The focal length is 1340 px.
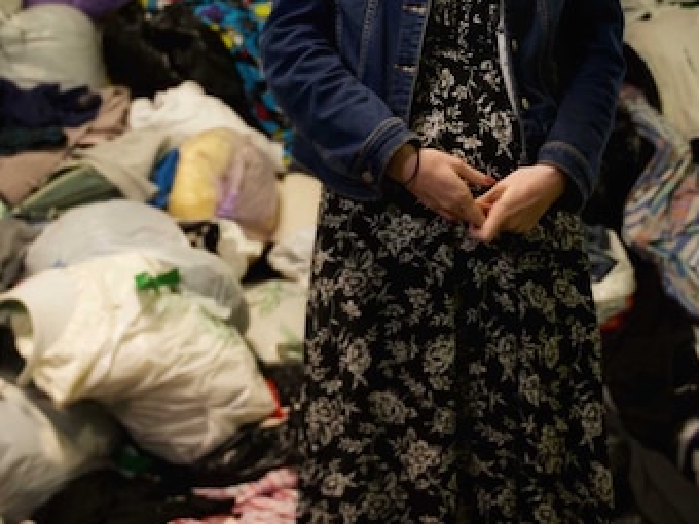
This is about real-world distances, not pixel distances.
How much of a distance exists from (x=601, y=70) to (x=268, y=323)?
1.26 m

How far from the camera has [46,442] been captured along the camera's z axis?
8.45 ft

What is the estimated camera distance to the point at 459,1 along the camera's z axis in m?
1.80

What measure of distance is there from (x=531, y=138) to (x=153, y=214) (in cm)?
136

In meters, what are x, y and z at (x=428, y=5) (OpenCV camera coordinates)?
(0.10, -0.34, 1.78)

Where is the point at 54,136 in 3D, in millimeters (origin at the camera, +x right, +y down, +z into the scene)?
(-752, -319, 3369)

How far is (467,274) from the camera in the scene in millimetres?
1831

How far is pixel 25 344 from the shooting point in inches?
100

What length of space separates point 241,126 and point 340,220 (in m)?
1.68

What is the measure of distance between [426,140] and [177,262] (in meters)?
1.13

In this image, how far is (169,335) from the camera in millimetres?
2564

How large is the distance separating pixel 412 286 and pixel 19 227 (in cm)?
143

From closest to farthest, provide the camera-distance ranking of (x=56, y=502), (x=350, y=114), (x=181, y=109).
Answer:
1. (x=350, y=114)
2. (x=56, y=502)
3. (x=181, y=109)

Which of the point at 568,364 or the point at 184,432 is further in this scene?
the point at 184,432

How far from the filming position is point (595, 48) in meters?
1.90

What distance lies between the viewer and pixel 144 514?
2.50m

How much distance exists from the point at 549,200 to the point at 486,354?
23cm

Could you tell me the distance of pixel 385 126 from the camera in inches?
66.7

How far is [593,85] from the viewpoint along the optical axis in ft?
6.13

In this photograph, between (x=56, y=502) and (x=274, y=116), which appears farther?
(x=274, y=116)

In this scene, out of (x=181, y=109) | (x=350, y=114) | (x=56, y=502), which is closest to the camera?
(x=350, y=114)

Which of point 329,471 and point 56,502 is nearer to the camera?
point 329,471

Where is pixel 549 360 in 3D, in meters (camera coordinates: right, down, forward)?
(0.27, 0.13, 1.85)
